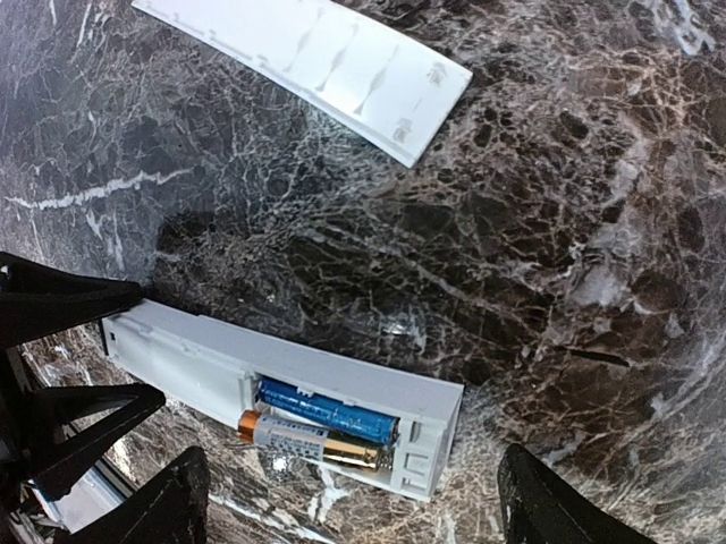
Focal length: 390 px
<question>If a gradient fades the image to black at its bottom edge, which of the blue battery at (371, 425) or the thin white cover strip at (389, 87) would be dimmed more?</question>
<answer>the blue battery</answer>
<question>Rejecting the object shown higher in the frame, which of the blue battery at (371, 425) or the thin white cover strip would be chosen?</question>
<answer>the blue battery</answer>
